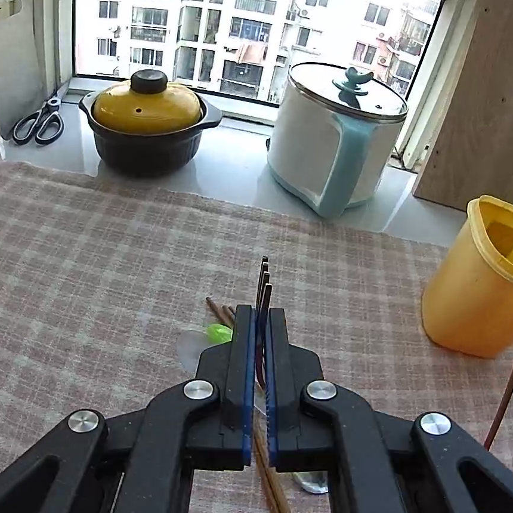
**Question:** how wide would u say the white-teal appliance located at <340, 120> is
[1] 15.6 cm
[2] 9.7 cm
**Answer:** 1

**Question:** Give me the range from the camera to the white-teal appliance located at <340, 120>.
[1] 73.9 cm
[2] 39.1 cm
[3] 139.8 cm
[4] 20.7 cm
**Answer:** 2

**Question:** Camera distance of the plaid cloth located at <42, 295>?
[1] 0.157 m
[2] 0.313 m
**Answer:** 2

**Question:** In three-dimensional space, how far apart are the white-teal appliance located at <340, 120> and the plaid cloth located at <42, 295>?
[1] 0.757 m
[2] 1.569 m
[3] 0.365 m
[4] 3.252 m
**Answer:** 3

